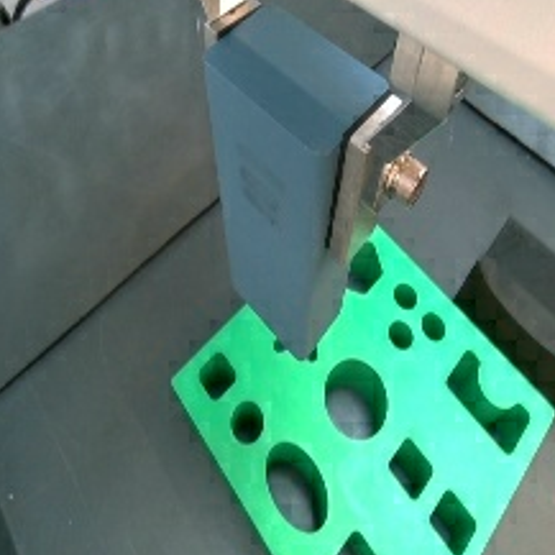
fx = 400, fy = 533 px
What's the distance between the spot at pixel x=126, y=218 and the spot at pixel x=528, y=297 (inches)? 16 in
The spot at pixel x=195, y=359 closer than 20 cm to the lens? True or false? false
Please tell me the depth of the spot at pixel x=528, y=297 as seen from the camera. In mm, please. 378 mm
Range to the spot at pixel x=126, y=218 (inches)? 17 in
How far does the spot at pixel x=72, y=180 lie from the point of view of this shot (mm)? 384 mm
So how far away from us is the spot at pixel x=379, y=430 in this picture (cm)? 33 cm
